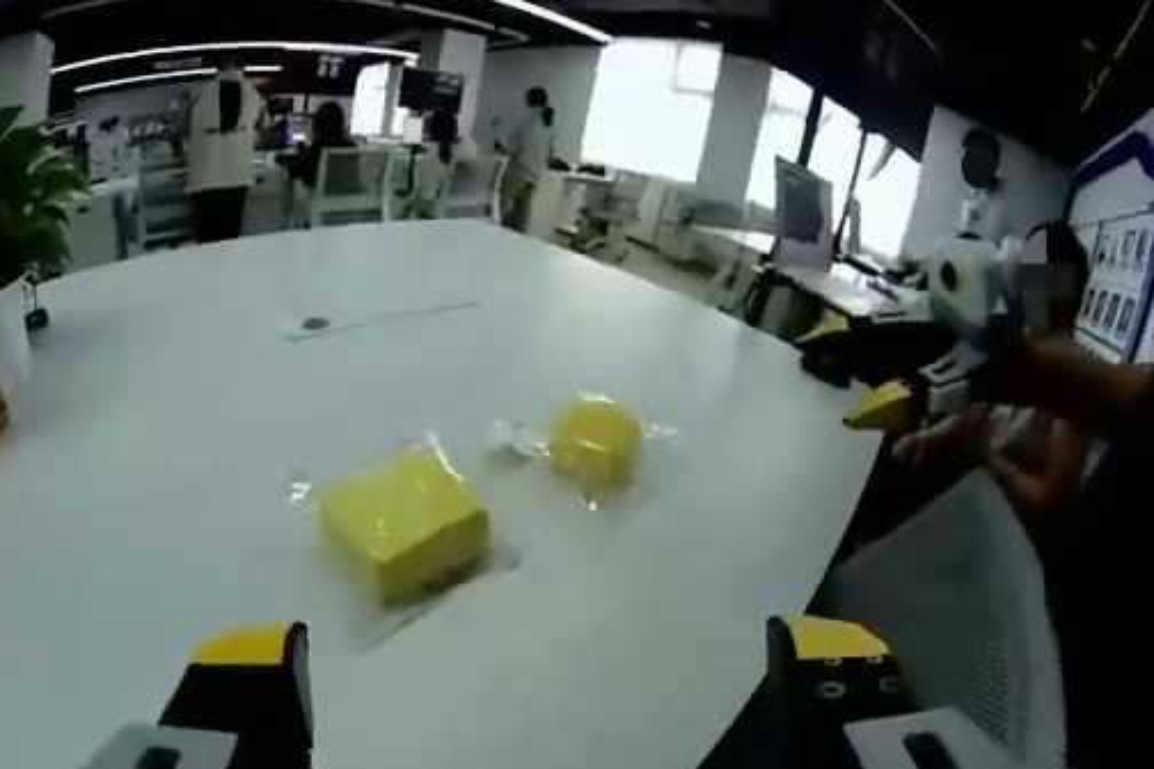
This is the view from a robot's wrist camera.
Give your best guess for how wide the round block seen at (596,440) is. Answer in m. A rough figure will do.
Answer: 0.08 m
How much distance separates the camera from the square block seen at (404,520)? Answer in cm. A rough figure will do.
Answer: 27 cm
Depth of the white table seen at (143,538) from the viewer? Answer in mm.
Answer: 242 mm
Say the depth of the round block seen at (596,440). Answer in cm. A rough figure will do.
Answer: 38 cm
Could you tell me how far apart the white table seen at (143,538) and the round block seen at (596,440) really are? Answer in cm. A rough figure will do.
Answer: 35 cm
